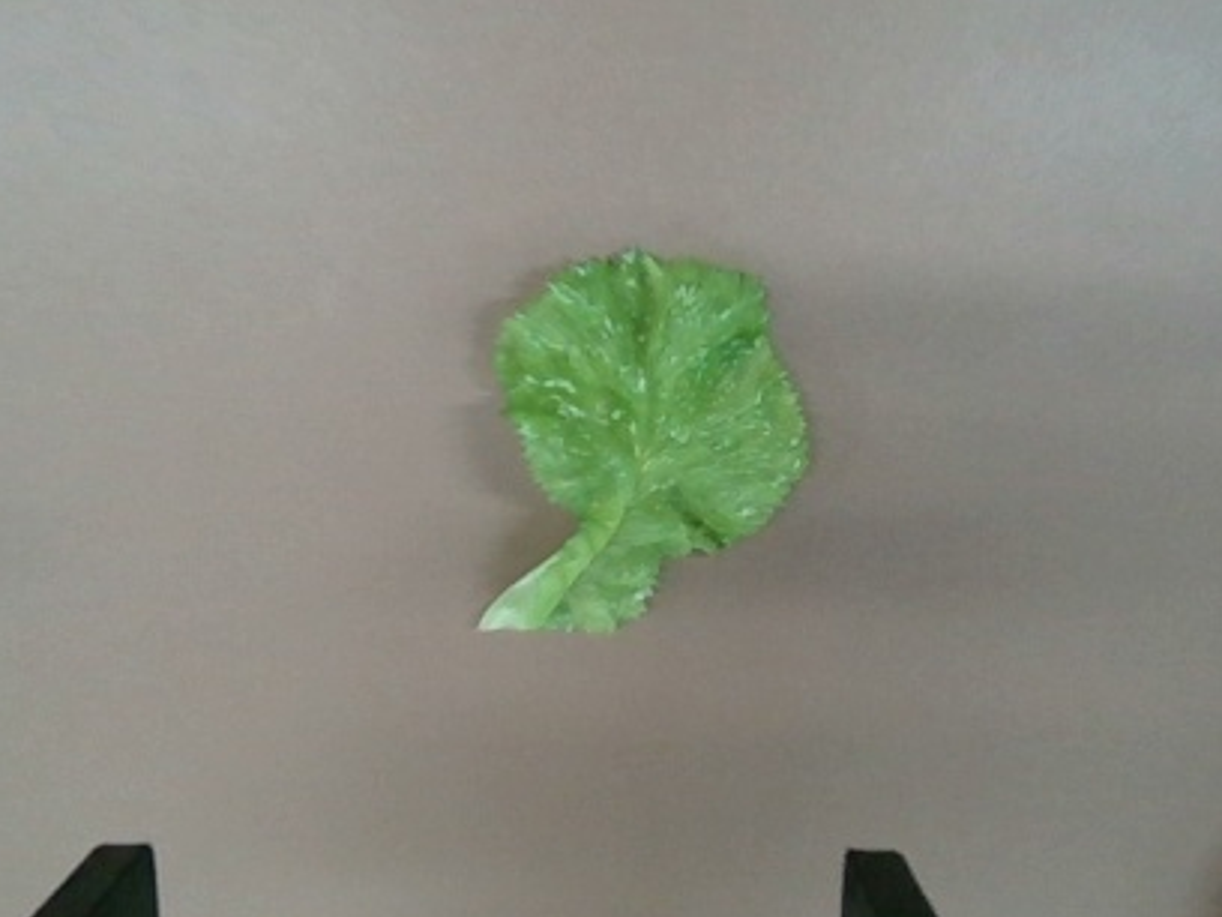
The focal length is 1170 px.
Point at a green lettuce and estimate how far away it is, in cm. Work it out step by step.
Pixel: (654, 406)
Edges: (640, 612), (659, 259)
Size in pixels = sqrt((659 - 640)^2 + (612 - 259)^2) = 354 px
True size ≈ 14.1 cm
Distance = focal length * true size / size in pixels = 1170 * 14.1 / 354 = 46.6 cm
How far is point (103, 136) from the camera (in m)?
0.418
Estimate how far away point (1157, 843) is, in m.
0.538
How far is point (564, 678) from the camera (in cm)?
48.9
